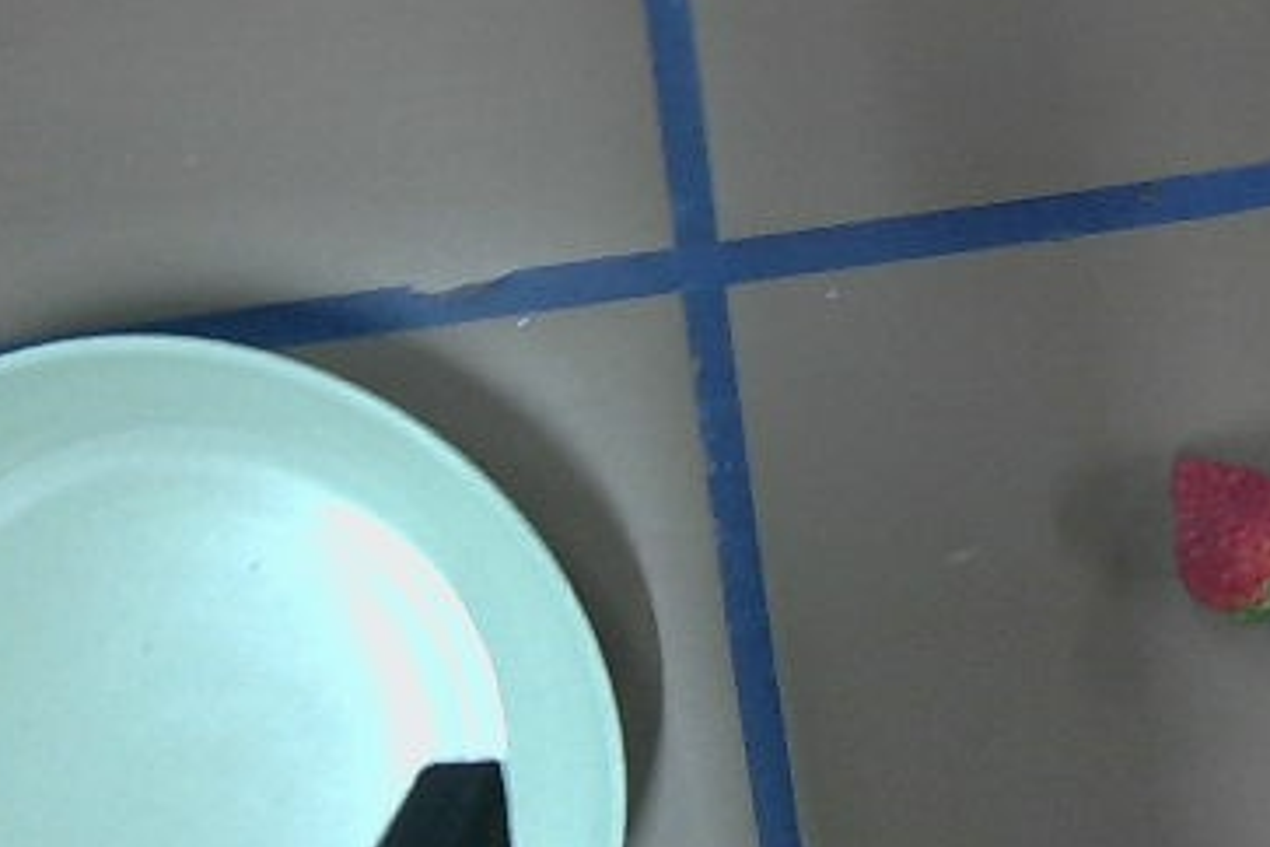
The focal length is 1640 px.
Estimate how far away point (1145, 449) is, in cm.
35.0
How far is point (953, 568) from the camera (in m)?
0.35
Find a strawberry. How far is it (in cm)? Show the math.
Pixel: (1247, 530)
Edge pixels: (1249, 467), (1249, 617)
Size in the image = 617 - 467 = 150 px
Physical size ≈ 3.3 cm
Distance = focal length · physical size / size in the image = 1640 · 3.3 / 150 = 36.1 cm
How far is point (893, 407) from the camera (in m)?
0.34
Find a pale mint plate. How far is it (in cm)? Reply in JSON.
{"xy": [110, 635], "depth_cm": 32.4}
